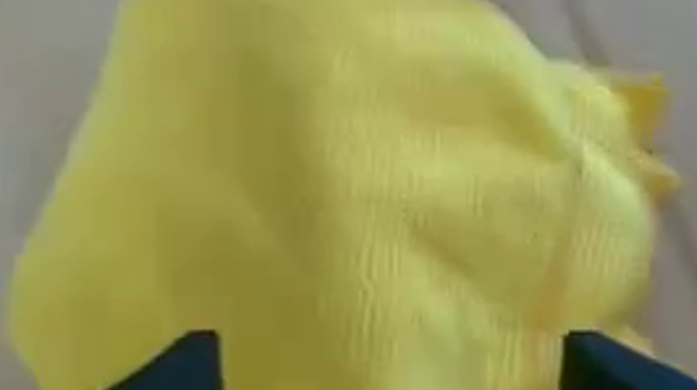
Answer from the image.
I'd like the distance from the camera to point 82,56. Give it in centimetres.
25.4 centimetres
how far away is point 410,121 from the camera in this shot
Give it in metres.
0.173 metres
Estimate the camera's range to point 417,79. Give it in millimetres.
178 millimetres
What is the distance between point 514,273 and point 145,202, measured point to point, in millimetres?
76 millimetres
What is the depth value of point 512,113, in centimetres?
18.1 centimetres
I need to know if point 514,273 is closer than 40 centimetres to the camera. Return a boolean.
True
